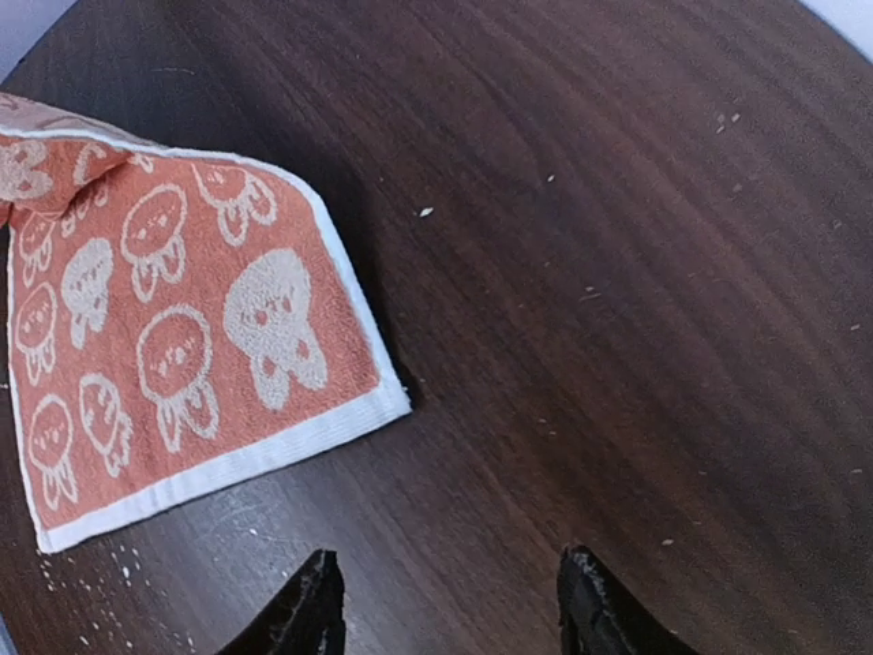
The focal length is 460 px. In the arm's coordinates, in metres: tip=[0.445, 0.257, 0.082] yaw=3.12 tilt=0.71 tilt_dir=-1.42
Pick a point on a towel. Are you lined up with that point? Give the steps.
Towel: pixel (198, 348)
Spot straight below the gripper: (477, 527)
Gap right in the image: about -0.122 m
Gap up in the image: about 0.070 m
Image right, in the arm's axes = (cos(yaw), sin(yaw)) = (cos(3.12), sin(3.12)) = (-1.000, 0.022)
Image up, in the arm's axes = (-sin(yaw), cos(yaw)) = (-0.022, -1.000)
Move = gap right * image right + gap up * image up = -0.122 * (-1.000, 0.022) + 0.070 * (-0.022, -1.000) = (0.120, -0.073) m
Target = tip + move = (0.445, 0.257) + (0.120, -0.073) = (0.565, 0.184) m
Distance to move = sqrt(0.120^2 + (-0.073)^2) = 0.140 m
Lined up (within 0.02 m)? 0.140 >= 0.02, so no
